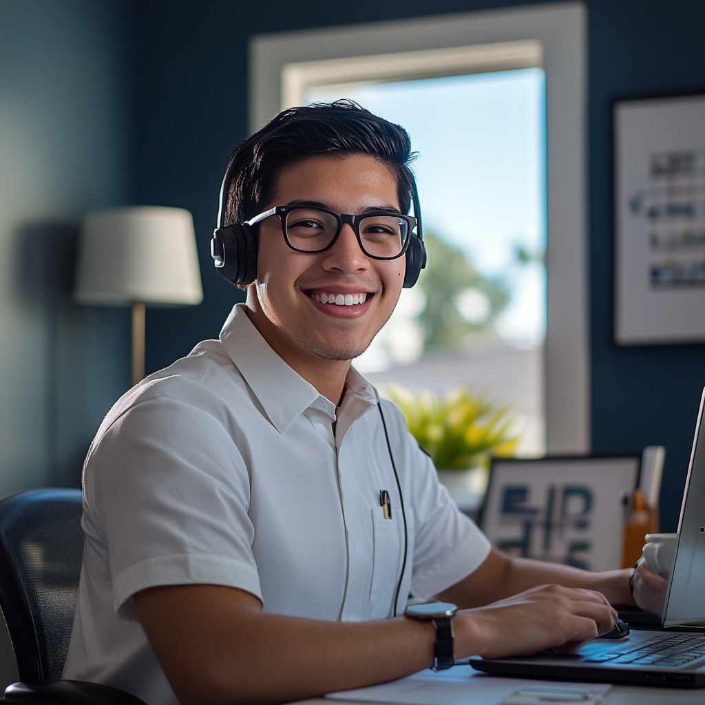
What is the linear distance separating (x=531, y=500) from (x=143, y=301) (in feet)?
4.46

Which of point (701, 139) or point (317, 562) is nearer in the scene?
point (317, 562)

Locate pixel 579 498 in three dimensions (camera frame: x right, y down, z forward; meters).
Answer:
(0.60, 0.39, 2.41)

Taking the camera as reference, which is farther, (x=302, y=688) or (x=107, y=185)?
(x=107, y=185)

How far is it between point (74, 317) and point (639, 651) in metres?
2.44

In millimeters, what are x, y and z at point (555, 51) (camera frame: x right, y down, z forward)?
(666, -986, 2971)

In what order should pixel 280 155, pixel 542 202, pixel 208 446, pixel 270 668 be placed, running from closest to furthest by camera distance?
pixel 270 668 < pixel 208 446 < pixel 280 155 < pixel 542 202

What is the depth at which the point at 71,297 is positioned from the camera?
305 cm

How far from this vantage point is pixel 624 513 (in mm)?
2086

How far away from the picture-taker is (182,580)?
3.07ft

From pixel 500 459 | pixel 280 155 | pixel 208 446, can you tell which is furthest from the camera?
pixel 500 459

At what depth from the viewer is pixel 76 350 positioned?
3076 mm

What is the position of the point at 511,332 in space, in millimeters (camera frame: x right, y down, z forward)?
(546, -70, 3109)

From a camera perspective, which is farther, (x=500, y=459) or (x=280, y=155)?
(x=500, y=459)

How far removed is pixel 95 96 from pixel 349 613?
250cm

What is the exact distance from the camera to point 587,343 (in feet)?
9.56

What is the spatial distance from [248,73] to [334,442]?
233 centimetres

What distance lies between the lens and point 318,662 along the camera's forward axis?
904mm

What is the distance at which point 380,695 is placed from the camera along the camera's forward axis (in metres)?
0.89

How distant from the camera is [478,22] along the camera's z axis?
10.0 ft

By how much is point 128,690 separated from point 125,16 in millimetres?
2881

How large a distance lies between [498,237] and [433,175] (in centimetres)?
32

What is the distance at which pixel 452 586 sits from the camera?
5.07 feet
